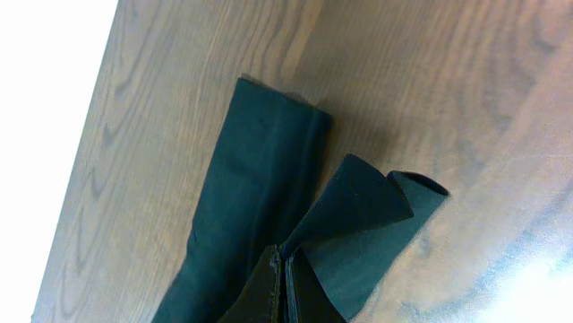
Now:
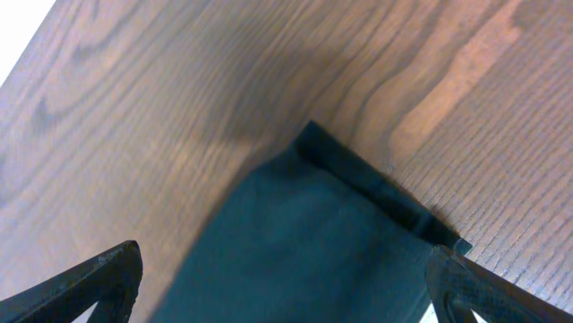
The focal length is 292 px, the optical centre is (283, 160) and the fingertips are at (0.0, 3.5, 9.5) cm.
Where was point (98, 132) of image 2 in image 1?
[137, 132]
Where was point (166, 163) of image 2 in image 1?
[174, 135]
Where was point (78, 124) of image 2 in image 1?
[126, 132]
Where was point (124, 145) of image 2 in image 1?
[151, 134]
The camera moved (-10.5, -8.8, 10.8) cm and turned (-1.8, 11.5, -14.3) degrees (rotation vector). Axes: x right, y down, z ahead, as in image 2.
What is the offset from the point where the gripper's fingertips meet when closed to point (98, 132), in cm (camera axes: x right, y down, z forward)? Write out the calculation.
In image 1: (137, 132)
Lens distortion: small
Without the rotation = (137, 132) rotated by (1.8, -11.5, 14.3) degrees = (69, 70)
Parallax in y = 70 - 132 = -62 px
Pixels from centre = 70 - 160 = -90 px
Depth = (focal length * move down - pixels from centre * move ahead) / parallax = (292 * (-8.8) - (-90) * 10.8) / (-62) = (-2569.6 - (-972)) / (-62) = -1597.6 / (-62) = 25.8 cm
Right of the camera ~ -16.5 cm
Down from the camera ~ -2.5 cm
Offset = (right, down, depth) - fingertips = (-16.5, -2.5, 25.8) - (0.0, 3.5, 9.5) = (-16.5, -6.0, 16.3) cm
If I closed now, would that point be between the fingertips? no
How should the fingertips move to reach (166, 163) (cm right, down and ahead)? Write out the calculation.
In image 1: (174, 135)
Lens distortion: small
Without the rotation = (174, 135) rotated by (1.8, -11.5, 14.3) degrees = (113, 86)
Parallax in y = 86 - 163 = -77 px
Pixels from centre = 86 - 160 = -74 px
Depth = (focal length * move down - pixels from centre * move ahead) / parallax = (292 * (-8.8) - (-74) * 10.8) / (-77) = (-2569.6 - (-799.2)) / (-77) = -1770.4 / (-77) = 23.0 cm
Right of the camera = (x - centre x) * depth / focal length = (166 - 283) * 23.0 / 292 = -9.2 cm
Down from the camera = (y - centre y) * depth / focal length = (163 - 160) * 23.0 / 292 = 0.2 cm
Offset = (right, down, depth) - fingertips = (-9.2, 0.2, 23.0) - (0.0, 3.5, 9.5) = (-9.2, -3.3, 13.5) cm
If I closed now, would that point be between the fingertips? no
